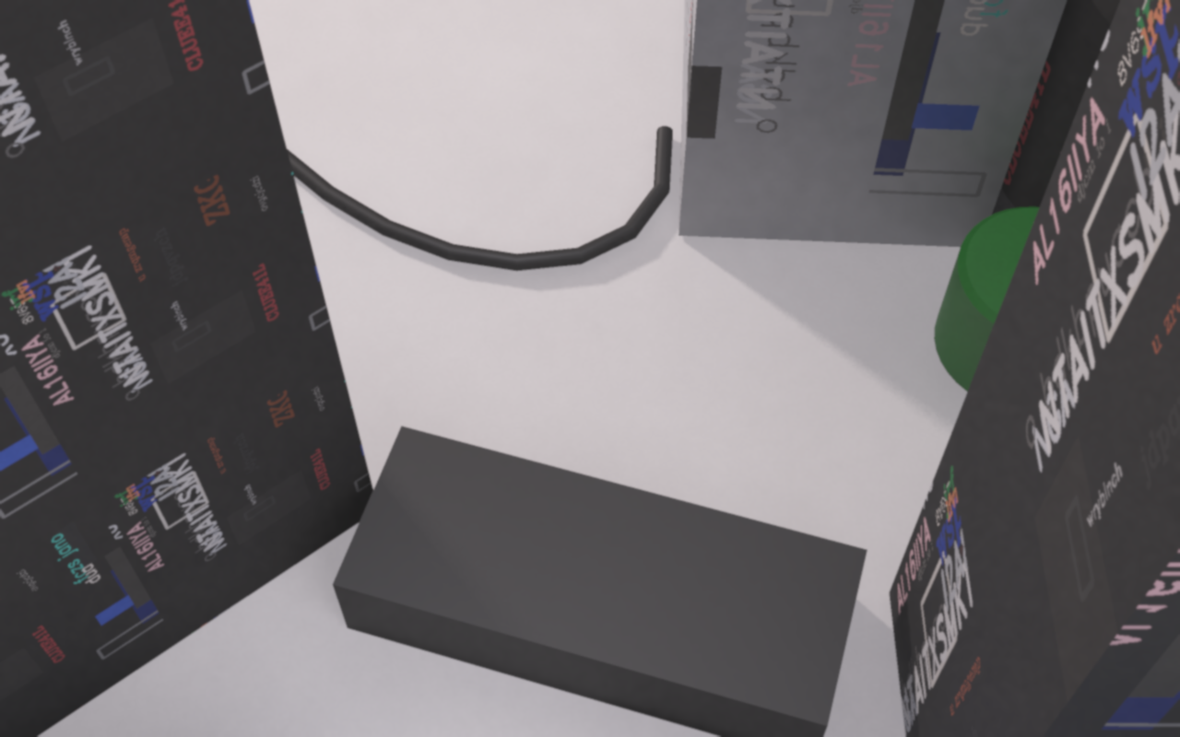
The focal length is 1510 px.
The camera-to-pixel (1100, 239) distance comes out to 6.6 inches.
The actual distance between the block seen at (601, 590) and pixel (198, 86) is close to 4.7 inches.
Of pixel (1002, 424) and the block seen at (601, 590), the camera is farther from the block seen at (601, 590).
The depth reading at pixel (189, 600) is 10.8 inches.
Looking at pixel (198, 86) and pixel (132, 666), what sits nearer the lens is pixel (198, 86).
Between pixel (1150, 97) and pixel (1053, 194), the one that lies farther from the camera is pixel (1053, 194).
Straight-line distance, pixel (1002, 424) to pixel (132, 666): 6.5 inches.
